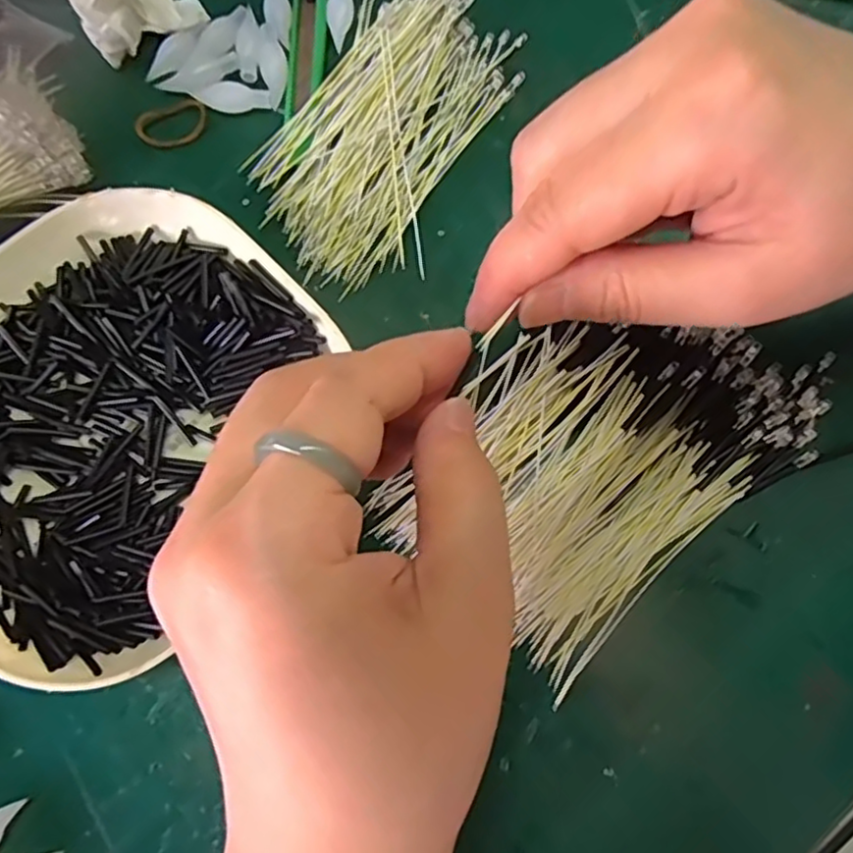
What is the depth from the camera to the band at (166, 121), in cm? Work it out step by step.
Edges: (135, 135), (207, 111)
Physical size across the view ≈ 2.9 cm
Apparent size = √((207 - 135)² + (135 - 111)²) = 76 px
Focal length ≈ 660 px
Depth = focal length × physical size / apparent size = 660 × 2.9 / 76 = 25.2 cm
